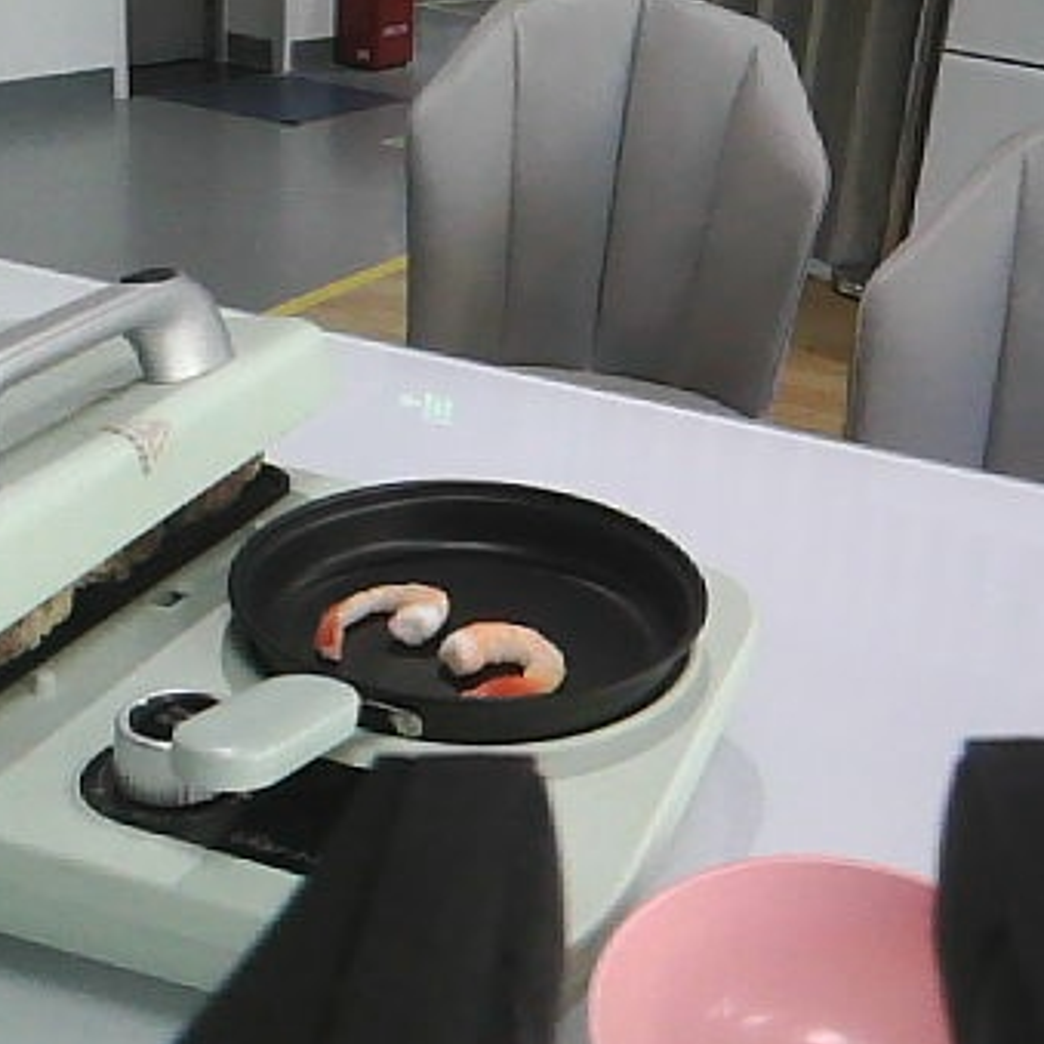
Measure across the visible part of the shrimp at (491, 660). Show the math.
Physical size ≈ 4.0 cm
Edges: (441, 660), (562, 660)
Size in the image = 562 − 441 = 121 px
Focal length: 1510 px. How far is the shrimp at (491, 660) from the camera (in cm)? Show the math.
Depth = focal length × physical size / size in the image = 1510 × 4.0 / 121 = 49.9 cm
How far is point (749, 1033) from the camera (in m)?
0.401
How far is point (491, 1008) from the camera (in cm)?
8.2
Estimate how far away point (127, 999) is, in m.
0.432
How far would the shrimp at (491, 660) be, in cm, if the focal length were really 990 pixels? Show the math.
Depth = focal length × physical size / size in the image = 990 × 4.0 / 121 = 32.7 cm
